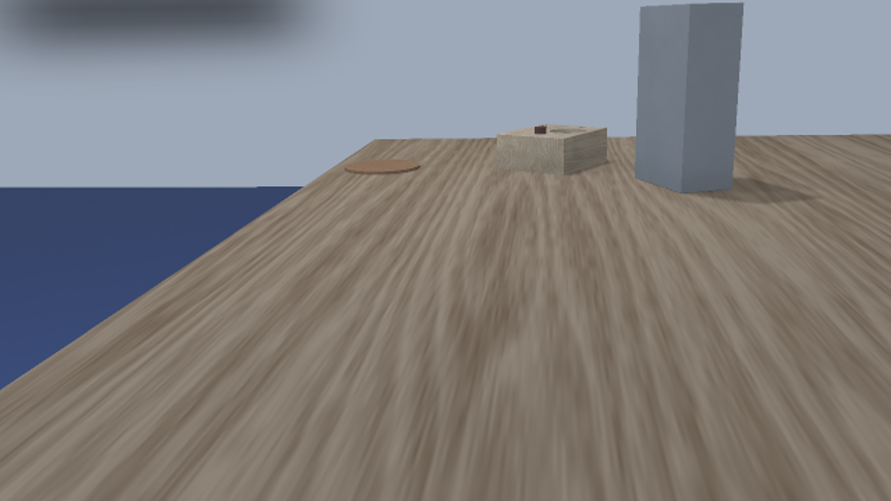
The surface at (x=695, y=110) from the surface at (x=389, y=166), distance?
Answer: 409mm.
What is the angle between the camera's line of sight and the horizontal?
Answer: 15 degrees.
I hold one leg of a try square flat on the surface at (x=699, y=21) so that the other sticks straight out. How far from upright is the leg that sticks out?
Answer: 90 degrees.
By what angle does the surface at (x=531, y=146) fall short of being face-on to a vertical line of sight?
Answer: 90 degrees.
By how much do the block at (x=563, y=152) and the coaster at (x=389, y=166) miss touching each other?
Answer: 104mm.
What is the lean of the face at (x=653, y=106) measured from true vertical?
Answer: 0 degrees.
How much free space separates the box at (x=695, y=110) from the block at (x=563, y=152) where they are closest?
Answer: 84mm.
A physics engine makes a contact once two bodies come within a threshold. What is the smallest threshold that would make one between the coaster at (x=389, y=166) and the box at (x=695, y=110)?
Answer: 283mm.
